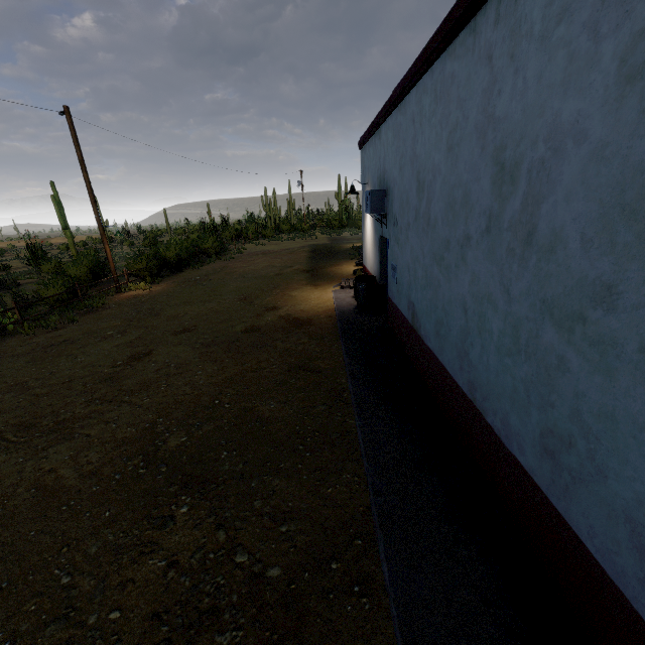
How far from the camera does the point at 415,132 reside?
5.32m

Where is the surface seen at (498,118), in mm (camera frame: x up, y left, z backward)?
(1875, -1616, -2963)

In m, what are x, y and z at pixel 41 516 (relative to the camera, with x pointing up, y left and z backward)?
(-2.22, 3.21, -3.69)

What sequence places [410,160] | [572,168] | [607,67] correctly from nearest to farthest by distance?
[607,67] → [572,168] → [410,160]

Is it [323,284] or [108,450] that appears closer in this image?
[108,450]

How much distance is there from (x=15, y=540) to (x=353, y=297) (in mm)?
9338

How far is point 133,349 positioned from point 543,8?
29.8ft

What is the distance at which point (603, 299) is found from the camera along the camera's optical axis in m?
1.98

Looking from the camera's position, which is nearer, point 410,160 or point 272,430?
point 272,430

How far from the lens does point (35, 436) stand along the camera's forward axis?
16.5 ft

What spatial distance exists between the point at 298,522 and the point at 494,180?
398cm

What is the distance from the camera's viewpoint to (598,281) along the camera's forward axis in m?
2.01

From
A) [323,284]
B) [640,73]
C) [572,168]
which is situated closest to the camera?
[640,73]

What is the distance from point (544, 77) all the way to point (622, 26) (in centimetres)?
62

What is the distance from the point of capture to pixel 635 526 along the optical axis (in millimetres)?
1867

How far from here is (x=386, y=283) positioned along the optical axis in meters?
9.30

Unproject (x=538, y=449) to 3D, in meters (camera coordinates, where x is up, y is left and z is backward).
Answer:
(-1.06, -1.81, -2.69)

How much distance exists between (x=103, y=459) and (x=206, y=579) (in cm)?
254

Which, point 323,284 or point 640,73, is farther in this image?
point 323,284

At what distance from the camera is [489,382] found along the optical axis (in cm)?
344

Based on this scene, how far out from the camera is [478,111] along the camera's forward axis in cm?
331

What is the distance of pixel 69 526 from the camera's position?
3.54 metres

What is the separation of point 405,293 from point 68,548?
20.2ft
